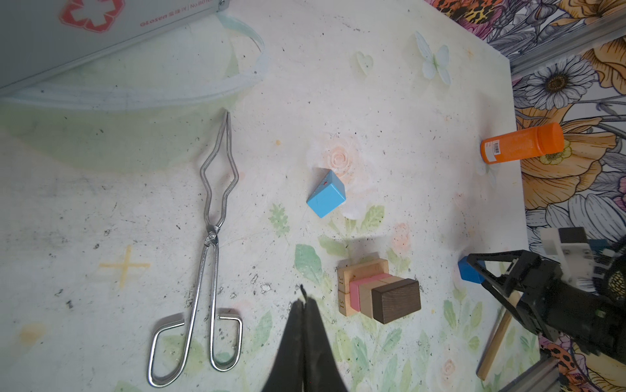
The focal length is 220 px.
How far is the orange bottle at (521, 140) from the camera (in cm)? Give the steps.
Actual size ≈ 5.2 cm
Edges: (519, 130), (525, 158)
Apparent size = √((525 − 519)² + (158 − 130)²) = 29 px
Distance from the camera = focal length × actual size / apparent size = 220 × 5.2 / 29 = 39.4 cm
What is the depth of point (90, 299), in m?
0.172
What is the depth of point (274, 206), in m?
0.248
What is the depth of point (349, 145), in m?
0.306
